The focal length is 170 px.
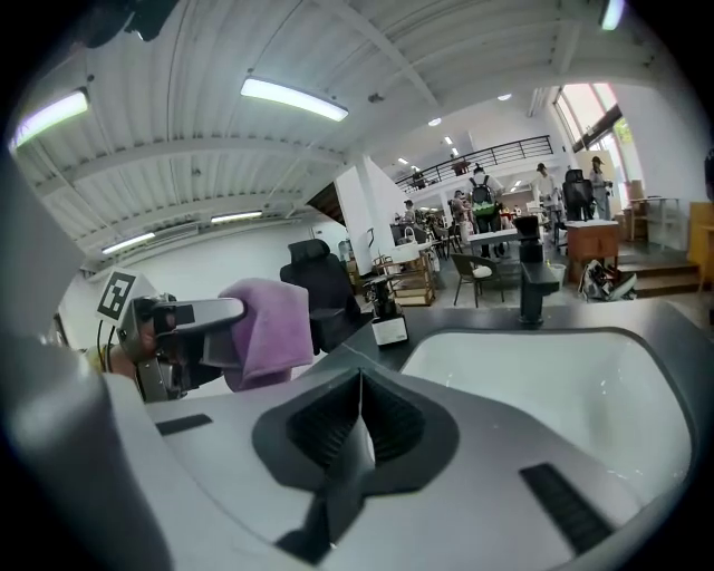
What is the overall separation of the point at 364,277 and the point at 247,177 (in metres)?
3.18

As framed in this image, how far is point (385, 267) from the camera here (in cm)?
253.2

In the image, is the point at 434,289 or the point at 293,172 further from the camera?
the point at 293,172

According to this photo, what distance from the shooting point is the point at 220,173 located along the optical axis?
2.00 meters

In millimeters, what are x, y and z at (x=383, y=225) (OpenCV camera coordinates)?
(395, -1083, 2864)

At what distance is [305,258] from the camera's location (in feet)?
3.89

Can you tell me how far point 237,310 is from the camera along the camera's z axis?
0.16 metres

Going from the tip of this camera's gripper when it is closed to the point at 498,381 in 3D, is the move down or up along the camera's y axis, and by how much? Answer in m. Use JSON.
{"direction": "down", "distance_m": 0.086}

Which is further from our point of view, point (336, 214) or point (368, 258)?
point (336, 214)

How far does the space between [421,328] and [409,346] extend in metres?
0.07

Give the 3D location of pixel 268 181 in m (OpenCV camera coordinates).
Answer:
(-1.941, -2.223, 2.932)

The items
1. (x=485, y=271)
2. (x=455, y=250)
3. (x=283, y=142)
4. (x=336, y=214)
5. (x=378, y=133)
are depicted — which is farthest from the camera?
(x=336, y=214)

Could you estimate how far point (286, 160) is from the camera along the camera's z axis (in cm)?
247.5

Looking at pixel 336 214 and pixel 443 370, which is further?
pixel 336 214

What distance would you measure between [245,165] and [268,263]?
3.08 metres

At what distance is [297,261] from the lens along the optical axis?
3.669 ft

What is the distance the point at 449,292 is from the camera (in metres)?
2.38

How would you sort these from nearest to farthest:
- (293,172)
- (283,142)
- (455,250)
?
1. (283,142)
2. (293,172)
3. (455,250)

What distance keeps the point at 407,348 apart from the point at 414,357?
1.27 inches

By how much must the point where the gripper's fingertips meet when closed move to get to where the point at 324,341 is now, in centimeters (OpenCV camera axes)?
(-23.3, 30.6, 95.2)

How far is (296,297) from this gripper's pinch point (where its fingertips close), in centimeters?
14.2

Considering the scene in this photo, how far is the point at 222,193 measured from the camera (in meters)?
2.59

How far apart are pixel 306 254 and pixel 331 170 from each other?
288.9 cm

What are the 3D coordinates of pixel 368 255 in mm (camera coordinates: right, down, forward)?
(182, -720, 3851)

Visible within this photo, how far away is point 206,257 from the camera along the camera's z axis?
3.58m

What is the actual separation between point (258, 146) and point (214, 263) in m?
3.52

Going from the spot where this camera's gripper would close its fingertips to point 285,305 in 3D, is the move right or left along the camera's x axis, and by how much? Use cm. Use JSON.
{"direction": "left", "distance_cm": 8.9}
